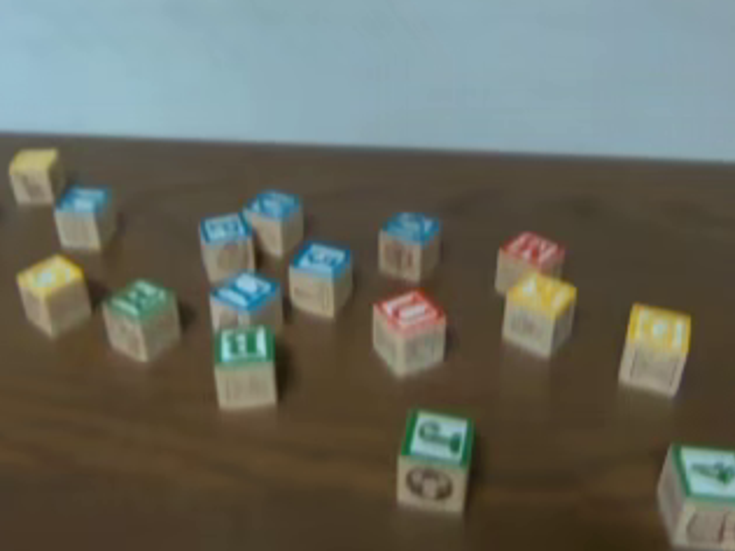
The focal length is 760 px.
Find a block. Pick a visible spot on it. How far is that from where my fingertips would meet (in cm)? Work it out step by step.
Where the fingertips would meet: pixel (341, 459), depth ≈ 9.5 cm
Block: pixel (705, 489), depth ≈ 31.3 cm
Ahead = object depth − fingertip depth = 31.3 − 9.5 = 21.8 cm
Right of the fingertips ≈ 15.1 cm
Down from the fingertips ≈ 9.3 cm
Distance = √(ahead² + right² + down²) = √(21.8² + 15.1² + 9.3²) = 28.1 cm
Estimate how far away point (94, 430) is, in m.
0.38
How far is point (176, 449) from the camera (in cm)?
37.3
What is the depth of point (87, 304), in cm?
45.7
